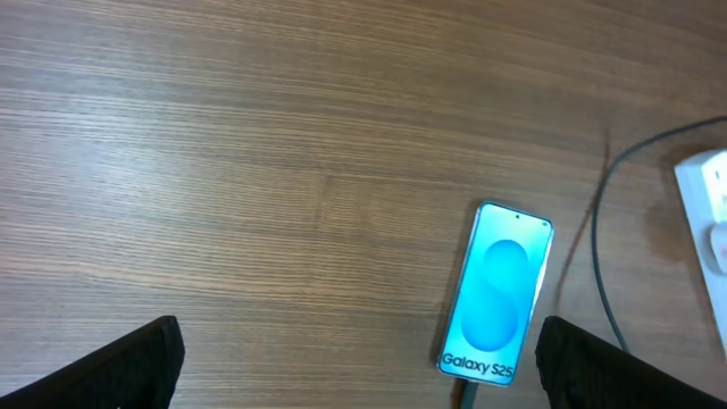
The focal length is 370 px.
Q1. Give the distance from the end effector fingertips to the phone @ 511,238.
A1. Approximately 0.248 metres.

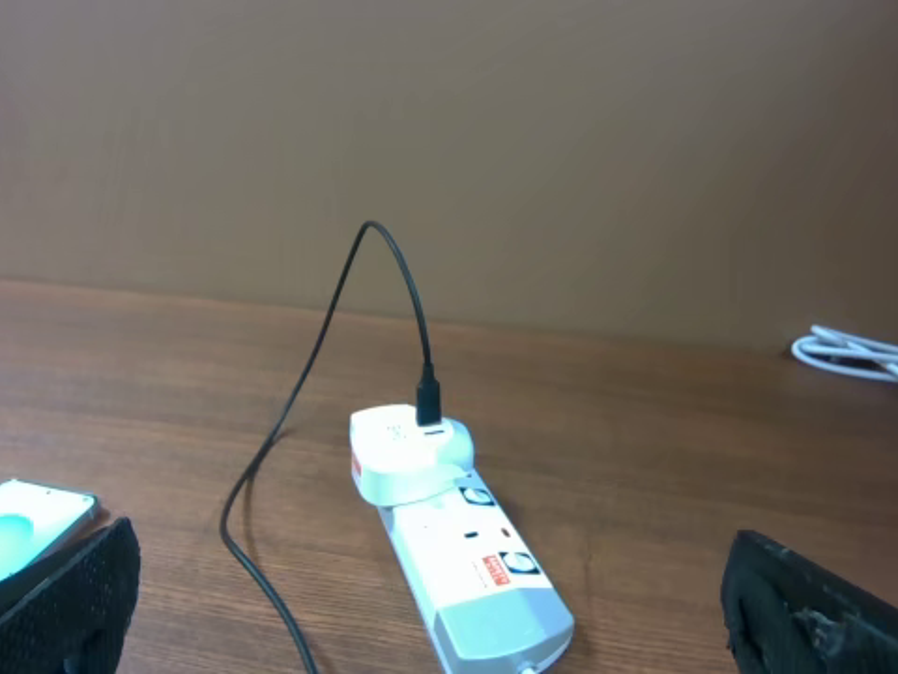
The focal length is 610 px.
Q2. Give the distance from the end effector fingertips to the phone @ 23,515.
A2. Approximately 0.349 metres.

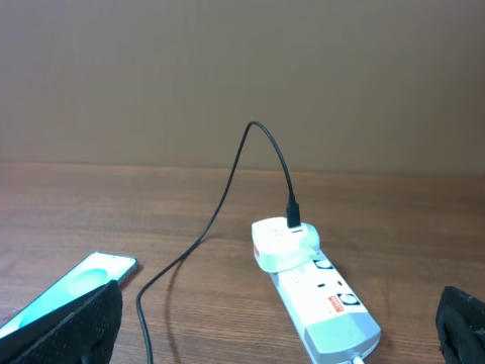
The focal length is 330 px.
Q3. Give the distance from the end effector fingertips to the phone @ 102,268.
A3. Approximately 0.357 metres.

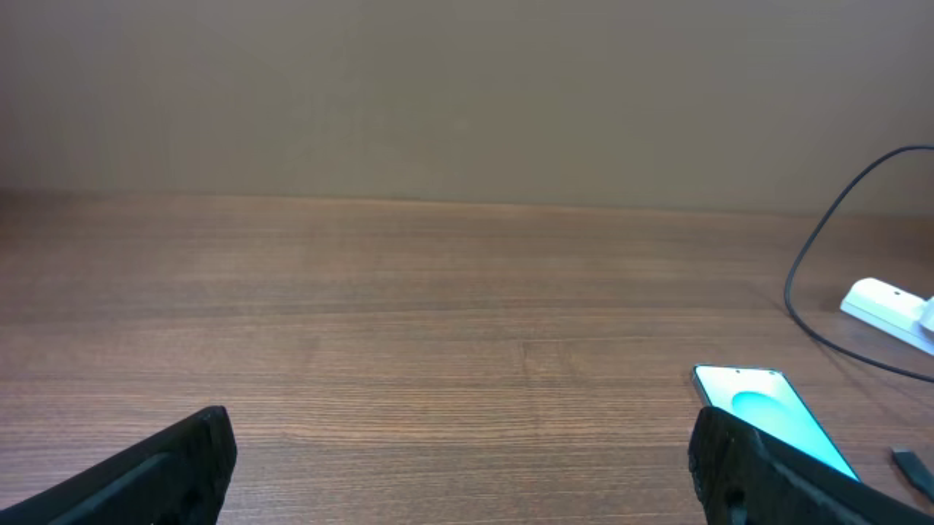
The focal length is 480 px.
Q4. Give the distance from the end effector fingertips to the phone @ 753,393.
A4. Approximately 0.331 metres.

